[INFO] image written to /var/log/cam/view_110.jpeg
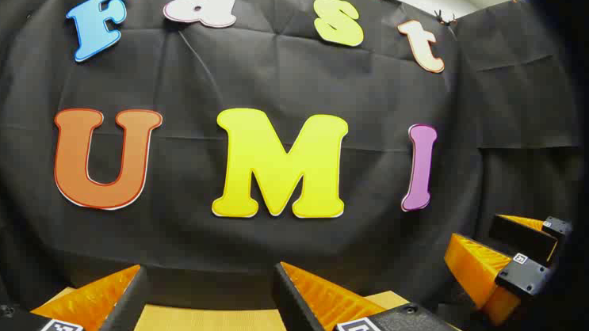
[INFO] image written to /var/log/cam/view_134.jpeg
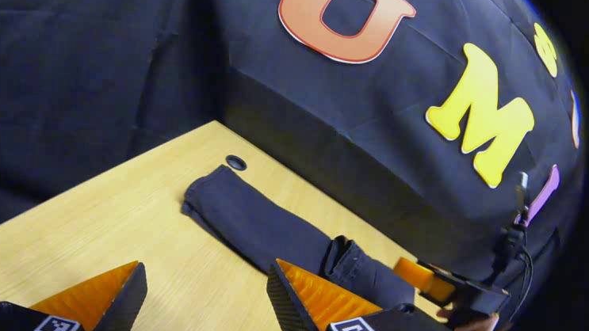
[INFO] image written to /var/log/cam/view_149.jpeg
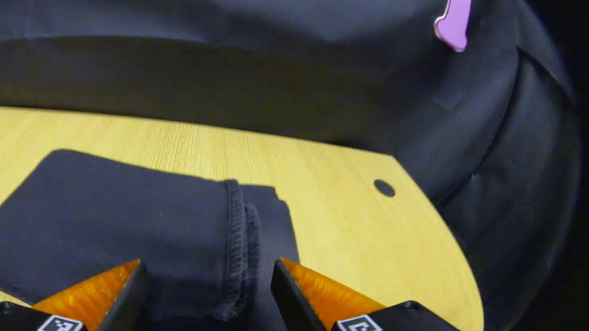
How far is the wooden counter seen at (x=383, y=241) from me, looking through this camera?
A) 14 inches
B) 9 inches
A
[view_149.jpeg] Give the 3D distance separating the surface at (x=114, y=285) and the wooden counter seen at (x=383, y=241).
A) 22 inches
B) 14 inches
B
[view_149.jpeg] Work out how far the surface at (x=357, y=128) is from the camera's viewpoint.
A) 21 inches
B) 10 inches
A
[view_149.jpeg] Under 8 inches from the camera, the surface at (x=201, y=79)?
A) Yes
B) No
B
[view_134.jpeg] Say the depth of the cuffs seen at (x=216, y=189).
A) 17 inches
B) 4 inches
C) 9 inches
A
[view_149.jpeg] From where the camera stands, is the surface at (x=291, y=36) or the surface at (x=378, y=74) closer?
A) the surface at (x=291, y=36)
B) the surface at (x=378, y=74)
A
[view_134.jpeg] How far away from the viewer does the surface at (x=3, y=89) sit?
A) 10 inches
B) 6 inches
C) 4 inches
A
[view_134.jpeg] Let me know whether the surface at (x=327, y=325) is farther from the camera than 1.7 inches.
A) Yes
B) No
A
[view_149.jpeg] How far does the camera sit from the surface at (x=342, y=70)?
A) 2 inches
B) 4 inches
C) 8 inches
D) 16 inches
D
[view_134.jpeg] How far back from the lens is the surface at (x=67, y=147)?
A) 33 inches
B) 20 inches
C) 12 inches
B
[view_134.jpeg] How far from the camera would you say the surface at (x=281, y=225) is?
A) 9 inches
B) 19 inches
B
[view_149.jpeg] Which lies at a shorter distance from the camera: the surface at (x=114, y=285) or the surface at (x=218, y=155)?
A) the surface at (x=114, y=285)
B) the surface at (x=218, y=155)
A
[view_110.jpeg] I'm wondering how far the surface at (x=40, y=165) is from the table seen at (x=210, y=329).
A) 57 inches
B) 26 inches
B
